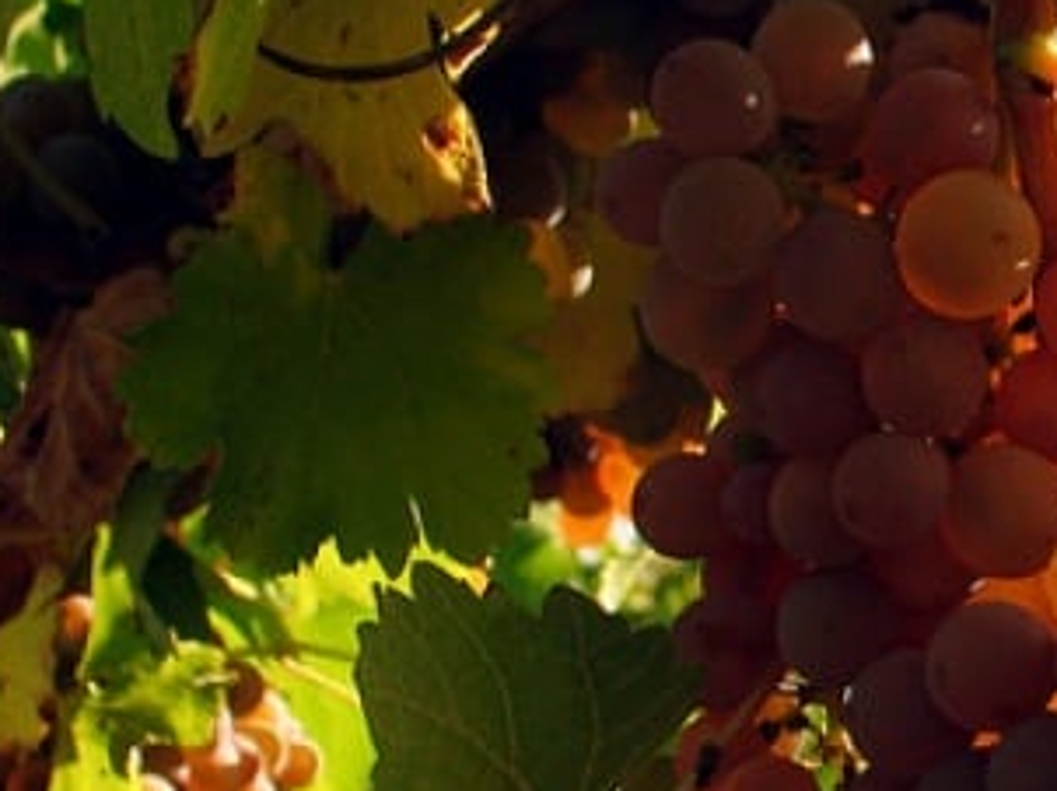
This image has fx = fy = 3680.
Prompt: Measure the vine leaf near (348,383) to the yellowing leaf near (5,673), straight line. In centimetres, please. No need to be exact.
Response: 11 cm

